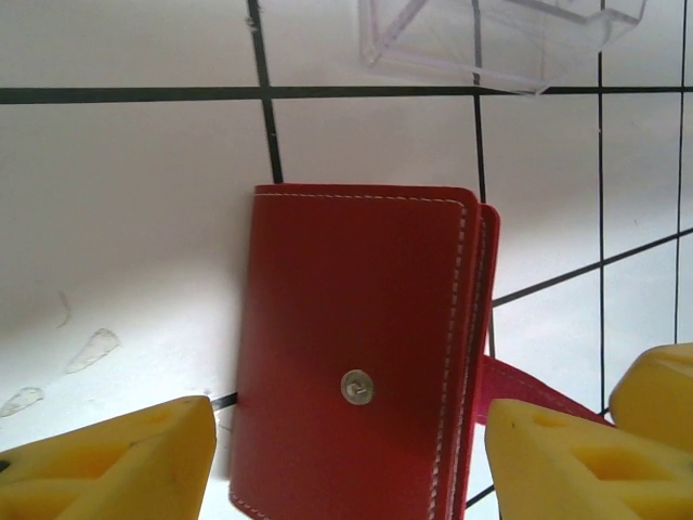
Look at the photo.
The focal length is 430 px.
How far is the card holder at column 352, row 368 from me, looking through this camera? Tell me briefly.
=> About 0.115 m.
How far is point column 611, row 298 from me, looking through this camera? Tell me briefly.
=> About 0.267 m.
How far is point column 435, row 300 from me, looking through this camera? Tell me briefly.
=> About 0.103 m.
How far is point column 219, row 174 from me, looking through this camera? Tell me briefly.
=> About 0.137 m.
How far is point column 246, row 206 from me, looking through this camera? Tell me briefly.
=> About 0.142 m.
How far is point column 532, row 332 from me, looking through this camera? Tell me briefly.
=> About 0.229 m.
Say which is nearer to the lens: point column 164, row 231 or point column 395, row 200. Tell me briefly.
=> Point column 395, row 200, by the look of it.
